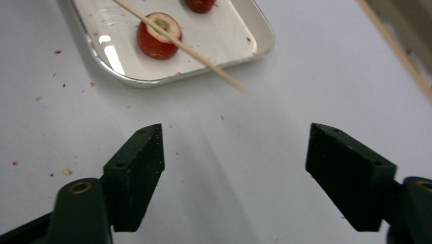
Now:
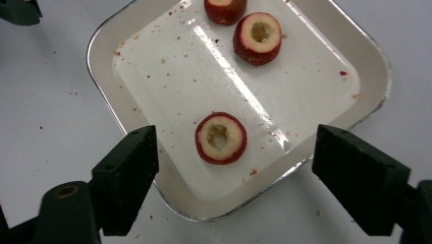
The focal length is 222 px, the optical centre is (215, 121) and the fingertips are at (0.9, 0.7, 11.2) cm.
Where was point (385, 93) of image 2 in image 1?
[271, 46]
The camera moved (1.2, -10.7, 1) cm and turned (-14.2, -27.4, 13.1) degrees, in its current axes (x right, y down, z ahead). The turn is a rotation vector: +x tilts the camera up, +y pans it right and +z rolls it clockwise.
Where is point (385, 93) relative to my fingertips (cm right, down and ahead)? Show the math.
Match in image 1: (271, 46)
Lens distortion: small
With the camera's turn undone = (271, 46) rotated by (14.2, 27.4, -13.1) degrees = (395, -91)
Shift in y = -91 - 93 = -184 px
Pixels from centre = -91 - 121 = -212 px
Depth = (focal length × move down - pixels from centre × move ahead) / shift = (222 × (-10.7) - (-212) × 1) / (-184) = (-2375.4 - (-212)) / (-184) = -2163.4 / (-184) = 11.8 cm
Right of the camera = (x - centre x) × depth / focal length = (385 - 215) × 11.8 / 222 = 9.0 cm
Down from the camera = (y - centre y) × depth / focal length = (93 - 121) × 11.8 / 222 = -1.5 cm
Offset = (right, down, depth) - fingertips = (9.0, -1.5, 11.8) - (0.9, 0.7, 11.2) = (8.1, -2.2, 0.6) cm
Is that point where the fingertips would close? no
